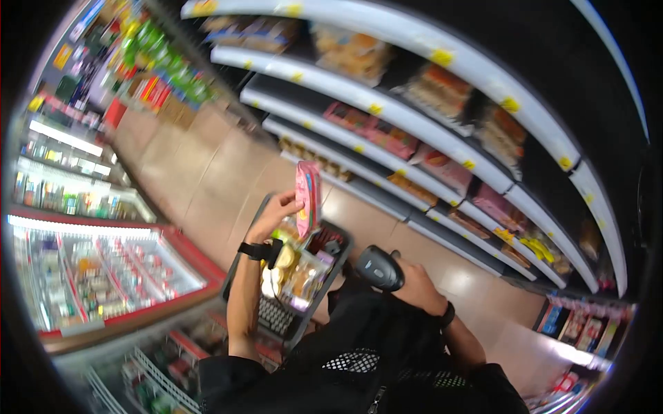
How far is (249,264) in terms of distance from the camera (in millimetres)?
400

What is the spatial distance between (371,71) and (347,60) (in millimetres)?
53

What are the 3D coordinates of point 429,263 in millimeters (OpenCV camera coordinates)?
(680, 452, 1343)

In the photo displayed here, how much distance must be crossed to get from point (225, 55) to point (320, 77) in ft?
1.072

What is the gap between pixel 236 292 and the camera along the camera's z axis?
372 mm

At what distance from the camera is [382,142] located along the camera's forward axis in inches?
23.06

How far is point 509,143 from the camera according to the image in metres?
0.317

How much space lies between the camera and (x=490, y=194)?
50.6cm

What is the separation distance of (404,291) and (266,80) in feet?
2.542

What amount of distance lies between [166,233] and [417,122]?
177.7 cm

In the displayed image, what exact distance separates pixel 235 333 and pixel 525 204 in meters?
0.694

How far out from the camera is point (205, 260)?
1398 mm

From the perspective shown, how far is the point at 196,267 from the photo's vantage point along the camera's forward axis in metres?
1.241

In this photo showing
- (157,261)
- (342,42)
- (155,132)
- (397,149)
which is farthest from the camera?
(155,132)

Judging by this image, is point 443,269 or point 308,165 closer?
point 308,165

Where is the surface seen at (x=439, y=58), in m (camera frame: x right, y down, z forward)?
(0.135, -0.178, 0.200)

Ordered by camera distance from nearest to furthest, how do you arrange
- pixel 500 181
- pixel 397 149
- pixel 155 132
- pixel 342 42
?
pixel 342 42 → pixel 500 181 → pixel 397 149 → pixel 155 132

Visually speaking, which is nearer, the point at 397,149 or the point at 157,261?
the point at 397,149

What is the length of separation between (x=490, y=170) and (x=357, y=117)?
40.2cm

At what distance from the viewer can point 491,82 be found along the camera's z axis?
185mm

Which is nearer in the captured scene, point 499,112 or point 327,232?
point 499,112

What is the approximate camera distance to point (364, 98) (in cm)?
40.6

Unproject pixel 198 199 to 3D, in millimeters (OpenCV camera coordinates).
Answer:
(-1146, 0, 1543)
